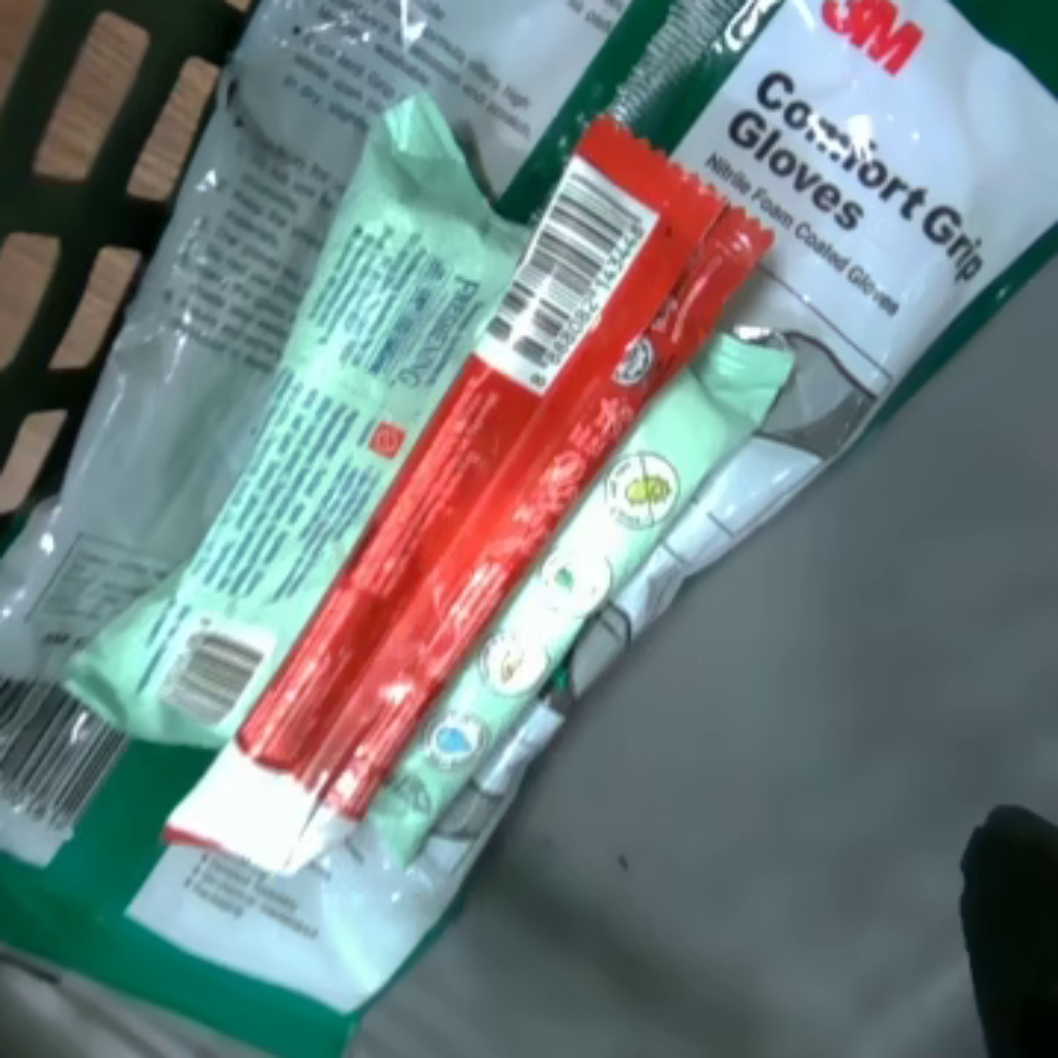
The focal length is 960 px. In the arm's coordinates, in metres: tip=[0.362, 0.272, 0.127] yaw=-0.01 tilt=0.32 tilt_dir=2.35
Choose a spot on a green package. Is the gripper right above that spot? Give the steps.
Green package: at (708, 408)
Where the gripper would land: (558, 627)
Offset right in the picture: about 0.023 m
Offset up in the picture: about 0.038 m
Picture right, in the arm's axes = (cos(yaw), sin(yaw)) = (cos(-0.01), sin(-0.01)) = (1.000, -0.010)
Picture up, in the arm's axes = (-sin(yaw), cos(yaw)) = (0.010, 1.000)
Move = offset right * picture right + offset up * picture up = 0.023 * (1.000, -0.010) + 0.038 * (0.010, 1.000) = (0.023, 0.038) m
Target = tip + move = (0.362, 0.272) + (0.023, 0.038) = (0.385, 0.310) m
Distance to move = sqrt(0.023^2 + 0.038^2) = 0.044 m
Lined up (within 0.02 m)? 0.044 >= 0.02, so no
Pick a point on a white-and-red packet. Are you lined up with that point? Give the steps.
White-and-red packet: at (643, 251)
Where the gripper would land: (558, 627)
Offset right in the picture: about 0.011 m
Offset up in the picture: about 0.062 m
Picture right, in the arm's axes = (cos(yaw), sin(yaw)) = (cos(-0.01), sin(-0.01)) = (1.000, -0.010)
Picture up, in the arm's axes = (-sin(yaw), cos(yaw)) = (0.010, 1.000)
Move = offset right * picture right + offset up * picture up = 0.011 * (1.000, -0.010) + 0.062 * (0.010, 1.000) = (0.012, 0.062) m
Target = tip + move = (0.362, 0.272) + (0.012, 0.062) = (0.374, 0.334) m
Distance to move = sqrt(0.012^2 + 0.062^2) = 0.063 m
Lined up (within 0.02 m)? 0.063 >= 0.02, so no
